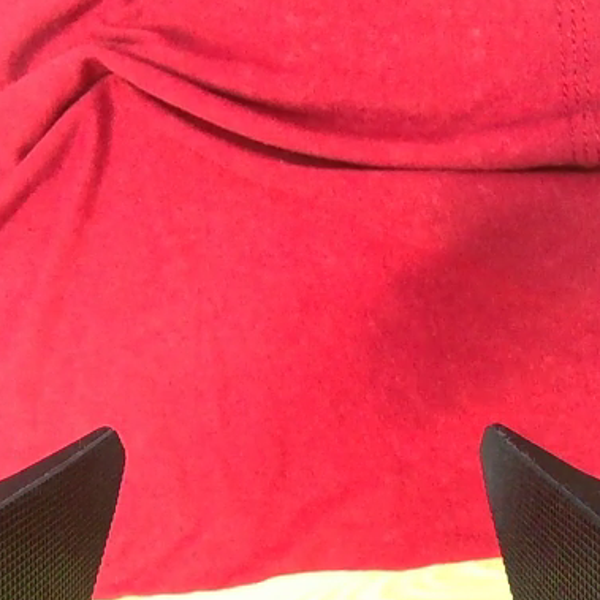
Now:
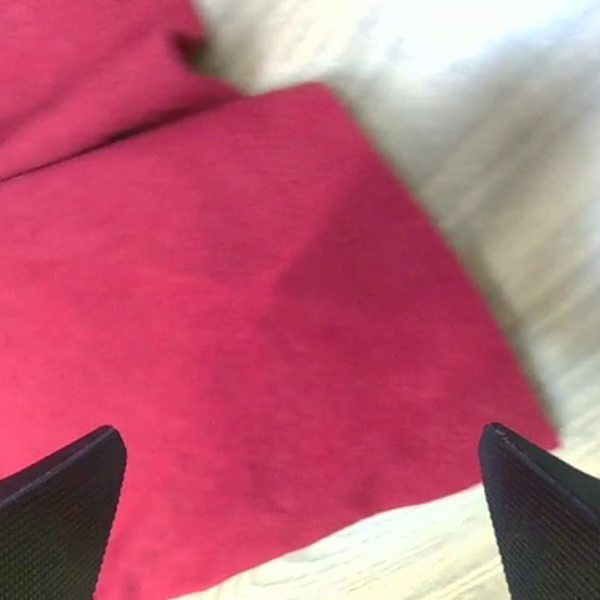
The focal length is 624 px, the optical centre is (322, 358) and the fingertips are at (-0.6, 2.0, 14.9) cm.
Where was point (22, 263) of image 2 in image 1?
[363, 238]
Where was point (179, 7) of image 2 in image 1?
out of view
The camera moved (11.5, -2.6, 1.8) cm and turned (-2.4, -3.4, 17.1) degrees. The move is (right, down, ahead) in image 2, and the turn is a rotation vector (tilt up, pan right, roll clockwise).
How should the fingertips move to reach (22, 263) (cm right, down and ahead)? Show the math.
Match in image 1: (363, 238)
Lens distortion: small
With the camera's turn undone = (363, 238) rotated by (2.4, 3.4, -17.1) degrees = (359, 198)
Parallax in x = 359 - 22 = 337 px
Pixels from centre = 359 - 322 = 37 px
Depth = (focal length × move right - pixels from centre × move ahead) / parallax = (624 × 11.5 - 37 × 1.8) / 337 = (7176 - 66.6) / 337 = 7109.4 / 337 = 21.1 cm
Right of the camera = (x - centre x) × depth / focal length = (22 - 322) × 21.1 / 624 = -10.1 cm
Down from the camera = (y - centre y) × depth / focal length = (263 - 358) × 21.1 / 624 = -3.2 cm
Offset = (right, down, depth) - fingertips = (-10.1, -3.2, 21.1) - (-0.6, 2.0, 14.9) = (-9.5, -5.2, 6.2) cm
Between the fingers? no
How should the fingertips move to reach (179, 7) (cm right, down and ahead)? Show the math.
Match in image 1: out of view, so can't triangulate
Estimated depth ≈ 16.3 cm
Right of the camera = (x - centre x) × depth / focal length = (179 - 322) × 16.3 / 624 = -3.7 cm
Down from the camera = (y - centre y) × depth / focal length = (7 - 358) × 16.3 / 624 = -9.2 cm
Offset = (right, down, depth) - fingertips = (-3.7, -9.2, 16.3) - (-0.6, 2.0, 14.9) = (-3.1, -11.2, 1.4) cm
Between the fingers? no
